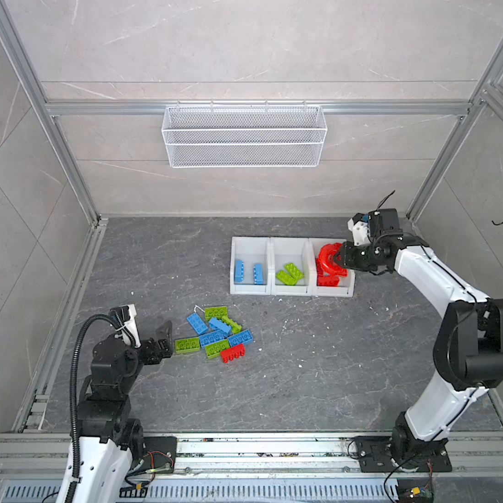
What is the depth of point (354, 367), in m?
0.88
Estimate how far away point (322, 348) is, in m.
0.92
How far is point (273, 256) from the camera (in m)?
1.02
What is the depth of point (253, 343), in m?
0.92
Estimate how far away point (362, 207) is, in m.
1.26
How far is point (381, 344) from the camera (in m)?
0.93
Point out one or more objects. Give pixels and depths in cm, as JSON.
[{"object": "blue lego brick right low", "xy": [259, 274], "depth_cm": 103.1}, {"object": "blue lego brick right upright", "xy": [239, 265], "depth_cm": 105.1}]
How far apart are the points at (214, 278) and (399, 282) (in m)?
0.58
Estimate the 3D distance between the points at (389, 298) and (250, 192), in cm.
57.0
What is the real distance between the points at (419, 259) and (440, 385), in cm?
21.6
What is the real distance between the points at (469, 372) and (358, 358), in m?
0.43
